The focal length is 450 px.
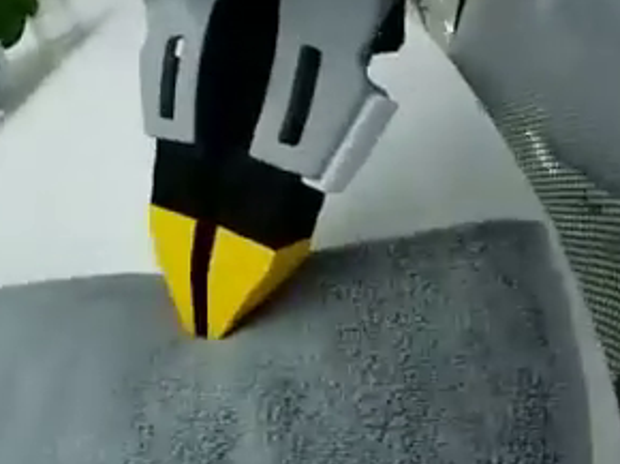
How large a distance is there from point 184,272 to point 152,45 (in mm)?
76

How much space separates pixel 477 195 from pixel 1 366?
21.6 centimetres

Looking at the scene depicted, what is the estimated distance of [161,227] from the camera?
0.474ft

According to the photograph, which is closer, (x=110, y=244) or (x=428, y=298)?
(x=428, y=298)

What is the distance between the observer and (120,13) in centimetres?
61.7

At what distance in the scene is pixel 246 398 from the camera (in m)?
0.127

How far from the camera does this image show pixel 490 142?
0.213 m

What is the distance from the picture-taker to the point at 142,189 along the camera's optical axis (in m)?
0.238

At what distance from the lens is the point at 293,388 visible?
0.128 meters

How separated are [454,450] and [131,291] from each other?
132 mm

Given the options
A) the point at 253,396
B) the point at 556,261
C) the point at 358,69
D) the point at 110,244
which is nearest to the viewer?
the point at 358,69

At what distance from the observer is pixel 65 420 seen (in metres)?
0.131

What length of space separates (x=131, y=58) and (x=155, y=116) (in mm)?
343

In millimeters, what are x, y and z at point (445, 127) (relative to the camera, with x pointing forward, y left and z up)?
(226, -72, 56)

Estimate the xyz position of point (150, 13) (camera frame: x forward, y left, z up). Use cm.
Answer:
(12.9, 4.7, 7.3)

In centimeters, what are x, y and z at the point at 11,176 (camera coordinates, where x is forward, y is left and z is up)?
(30.4, 23.2, 5.4)

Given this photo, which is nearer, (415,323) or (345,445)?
(345,445)

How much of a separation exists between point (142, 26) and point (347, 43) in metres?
0.503

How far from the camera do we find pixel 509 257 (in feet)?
0.490

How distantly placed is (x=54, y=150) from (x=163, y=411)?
0.269 m

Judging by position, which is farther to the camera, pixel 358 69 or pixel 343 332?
pixel 343 332

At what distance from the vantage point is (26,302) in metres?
0.172

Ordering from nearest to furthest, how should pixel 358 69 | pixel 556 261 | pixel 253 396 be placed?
pixel 358 69 → pixel 253 396 → pixel 556 261
